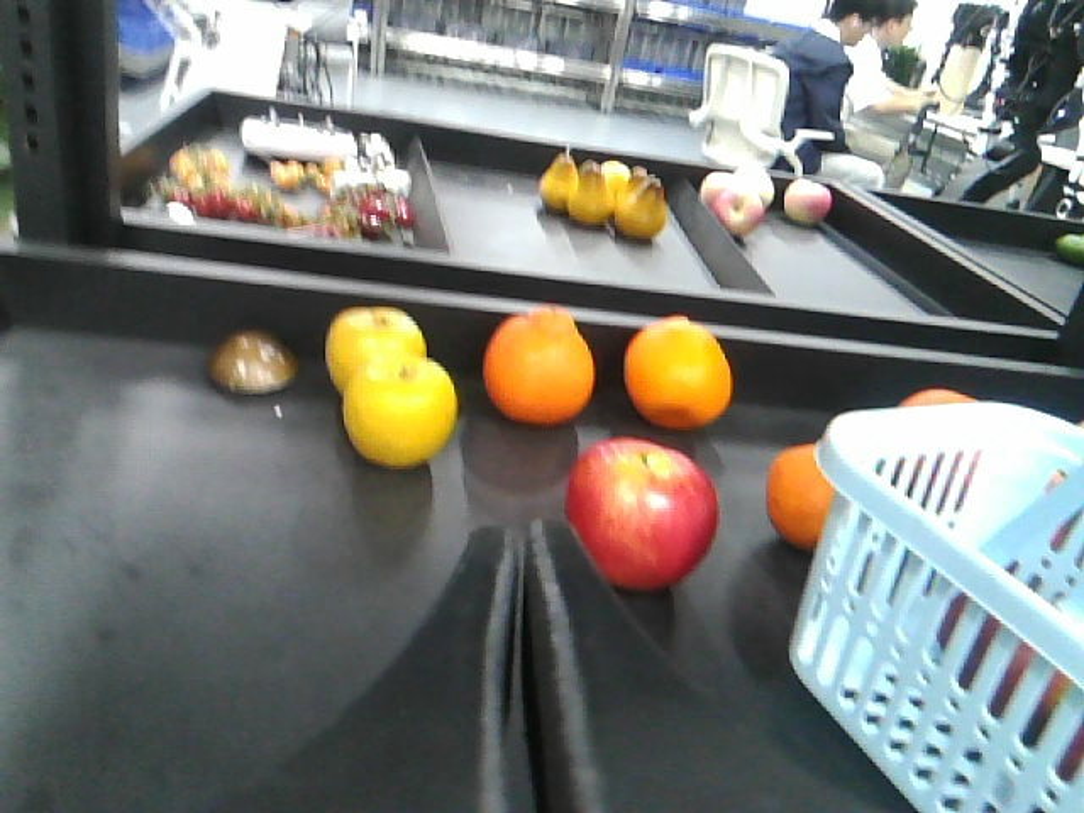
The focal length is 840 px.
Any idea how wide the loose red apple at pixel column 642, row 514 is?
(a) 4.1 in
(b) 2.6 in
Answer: a
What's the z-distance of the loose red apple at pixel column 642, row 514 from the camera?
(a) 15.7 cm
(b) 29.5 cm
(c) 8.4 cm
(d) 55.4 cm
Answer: d
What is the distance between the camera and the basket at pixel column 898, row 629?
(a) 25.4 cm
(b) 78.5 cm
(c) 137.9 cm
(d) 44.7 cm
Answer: d
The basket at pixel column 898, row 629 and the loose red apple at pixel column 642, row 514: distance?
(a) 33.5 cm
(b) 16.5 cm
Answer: b
